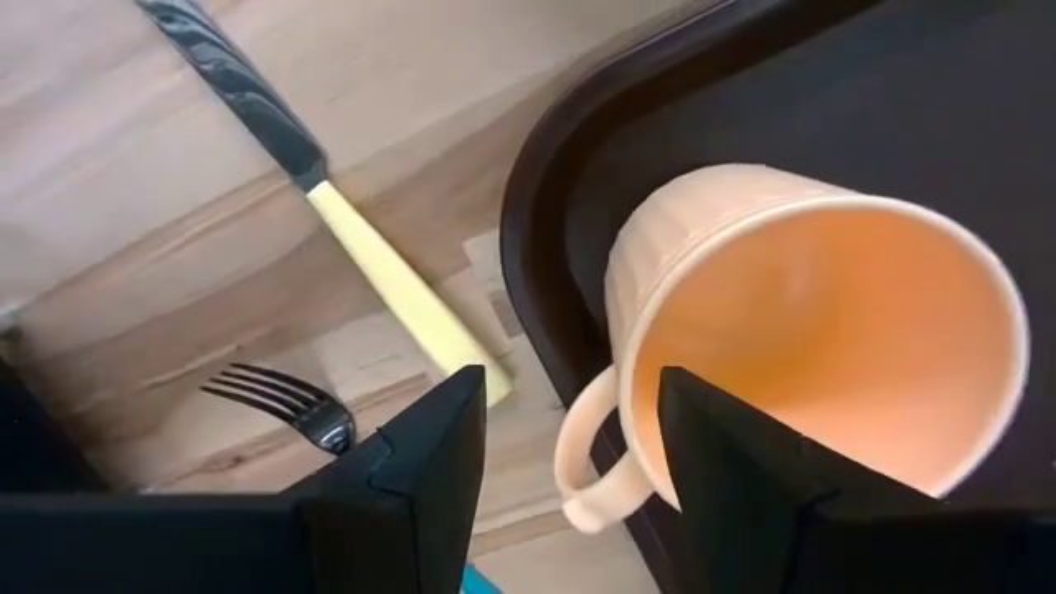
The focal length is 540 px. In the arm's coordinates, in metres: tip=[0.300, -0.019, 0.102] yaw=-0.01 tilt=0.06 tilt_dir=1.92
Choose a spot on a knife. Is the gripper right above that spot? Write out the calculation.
Knife: at (441, 335)
Spot straight below the gripper: (564, 276)
Error right in the picture ≈ -0.048 m
Error up in the picture ≈ -0.023 m
Picture right, in the arm's axes = (cos(yaw), sin(yaw)) = (cos(-0.01), sin(-0.01)) = (1.000, -0.010)
Picture up, in the arm's axes = (-sin(yaw), cos(yaw)) = (0.010, 1.000)
Move = error right × picture right + error up × picture up = -0.048 × (1.000, -0.010) + (-0.023) × (0.010, 1.000) = (-0.048, -0.023) m
Target = tip + move = (0.300, -0.019) + (-0.048, -0.023) = (0.252, -0.042) m
Length of the move = √((-0.048)² + (-0.023)²) = 0.053 m
Lined up (within 0.02 m)? 0.053 ≥ 0.02, so no
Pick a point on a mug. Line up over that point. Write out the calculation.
Mug: at (801, 287)
Spot straight below the gripper: (564, 276)
Error right in the picture ≈ 0.083 m
Error up in the picture ≈ 0.001 m
Picture right, in the arm's axes = (cos(yaw), sin(yaw)) = (cos(-0.01), sin(-0.01)) = (1.000, -0.010)
Picture up, in the arm's axes = (-sin(yaw), cos(yaw)) = (0.010, 1.000)
Move = error right × picture right + error up × picture up = 0.083 × (1.000, -0.010) + 0.001 × (0.010, 1.000) = (0.083, 0.000) m
Target = tip + move = (0.300, -0.019) + (0.083, 0.000) = (0.383, -0.019) m
Length of the move = √(0.083² + 0.000²) = 0.083 m
Lined up already (within 0.02 m)? 0.083 ≥ 0.02, so no
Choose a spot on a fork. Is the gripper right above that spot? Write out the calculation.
Fork: at (254, 386)
Spot straight below the gripper: (564, 276)
Error right in the picture ≈ -0.136 m
Error up in the picture ≈ -0.054 m
Picture right, in the arm's axes = (cos(yaw), sin(yaw)) = (cos(-0.01), sin(-0.01)) = (1.000, -0.010)
Picture up, in the arm's axes = (-sin(yaw), cos(yaw)) = (0.010, 1.000)
Move = error right × picture right + error up × picture up = -0.136 × (1.000, -0.010) + (-0.054) × (0.010, 1.000) = (-0.137, -0.053) m
Target = tip + move = (0.300, -0.019) + (-0.137, -0.053) = (0.163, -0.072) m
Length of the move = √((-0.137)² + (-0.053)²) = 0.147 m
Lined up (within 0.02 m)? 0.147 ≥ 0.02, so no
